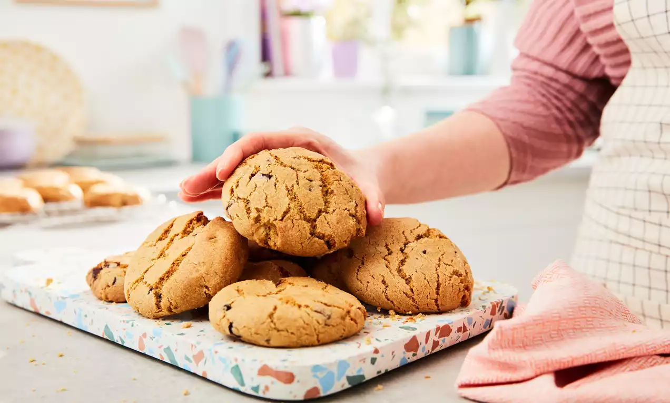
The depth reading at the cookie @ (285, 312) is 59.8 centimeters.
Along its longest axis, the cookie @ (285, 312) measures 9.3 centimeters.
